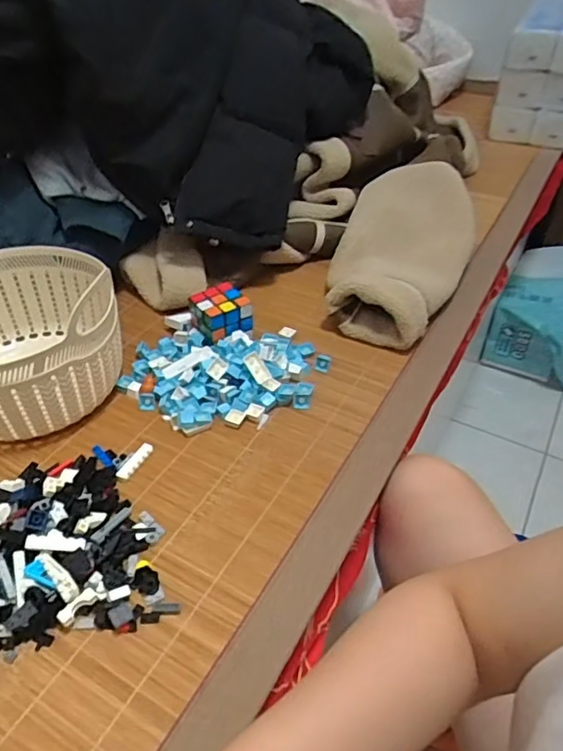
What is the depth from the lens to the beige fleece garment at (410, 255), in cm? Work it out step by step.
Edge pixels: (443, 162), (364, 342)
Physical span across the view ~ 28.7 cm
Span in pixels = sqrt((443 - 364)**2 + (342 - 162)**2) = 197 px
Focal length ~ 570 px
Depth = focal length * physical span / span in pixels = 570 * 28.7 / 197 = 83.0 cm
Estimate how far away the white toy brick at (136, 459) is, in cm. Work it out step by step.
Edge pixels: (149, 443), (118, 478)
Physical span across the view ~ 4.7 cm
Span in pixels = sqrt((149 - 118)**2 + (478 - 443)**2) = 47 px
Depth = focal length * physical span / span in pixels = 570 * 4.7 / 47 = 57.0 cm
